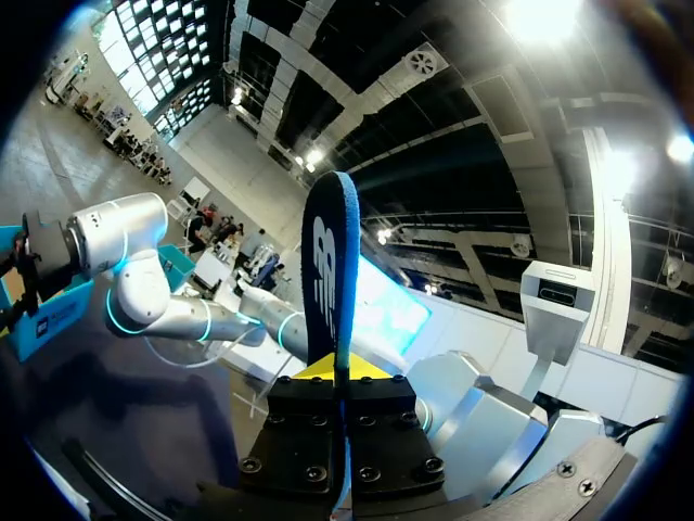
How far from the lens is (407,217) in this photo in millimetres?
6637

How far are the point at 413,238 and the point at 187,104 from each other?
926.9cm

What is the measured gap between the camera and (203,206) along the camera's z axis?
6124mm

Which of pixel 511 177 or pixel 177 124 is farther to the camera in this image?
pixel 177 124

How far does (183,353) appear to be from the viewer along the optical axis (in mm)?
727

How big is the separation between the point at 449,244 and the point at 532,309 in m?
6.52

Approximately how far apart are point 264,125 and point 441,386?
8.72 metres

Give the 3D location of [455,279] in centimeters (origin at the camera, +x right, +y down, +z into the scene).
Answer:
(367.2, 44.1, 695.9)

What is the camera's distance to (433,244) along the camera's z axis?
21.997ft

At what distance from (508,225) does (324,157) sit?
5.65 metres

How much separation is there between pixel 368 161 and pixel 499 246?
167.46 inches

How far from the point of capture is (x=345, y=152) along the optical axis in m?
6.11

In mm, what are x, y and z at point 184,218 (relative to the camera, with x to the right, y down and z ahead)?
(-4778, -1417, 5545)

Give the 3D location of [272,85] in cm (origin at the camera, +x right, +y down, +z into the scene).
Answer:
(-209.6, -525.7, 488.9)

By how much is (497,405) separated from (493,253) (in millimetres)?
6271

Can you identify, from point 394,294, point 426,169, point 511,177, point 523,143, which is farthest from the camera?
point 426,169

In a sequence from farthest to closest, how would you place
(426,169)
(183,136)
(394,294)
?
1. (183,136)
2. (426,169)
3. (394,294)

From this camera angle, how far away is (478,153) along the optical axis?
367.0 cm

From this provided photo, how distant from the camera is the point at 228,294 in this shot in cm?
375.6

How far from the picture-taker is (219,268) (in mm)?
3554

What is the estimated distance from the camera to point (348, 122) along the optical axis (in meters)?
4.98

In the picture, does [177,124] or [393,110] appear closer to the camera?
[393,110]

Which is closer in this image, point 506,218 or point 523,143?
point 523,143
